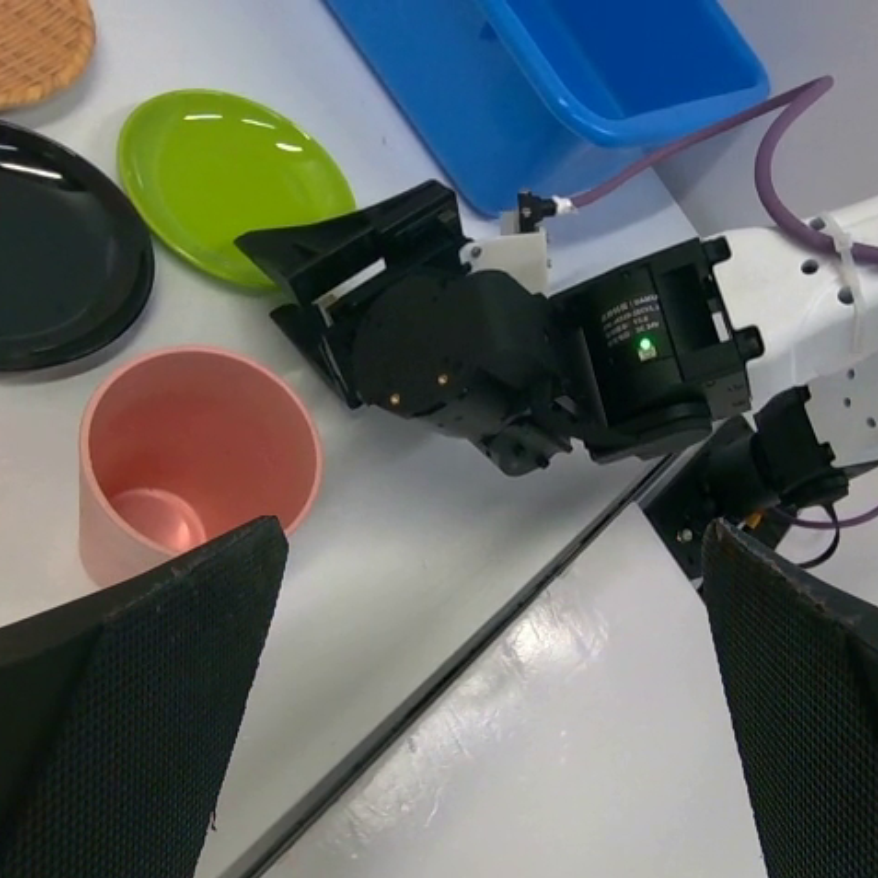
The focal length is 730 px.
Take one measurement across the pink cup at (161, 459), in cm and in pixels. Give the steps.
Real span ~ 8.7 cm
Opposite edges: (81, 483), (309, 417)
Span in the image = sqrt((309 - 81)**2 + (483 - 417)**2) = 237 px
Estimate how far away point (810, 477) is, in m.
0.52
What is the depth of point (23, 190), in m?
0.38
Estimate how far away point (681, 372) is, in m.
0.30
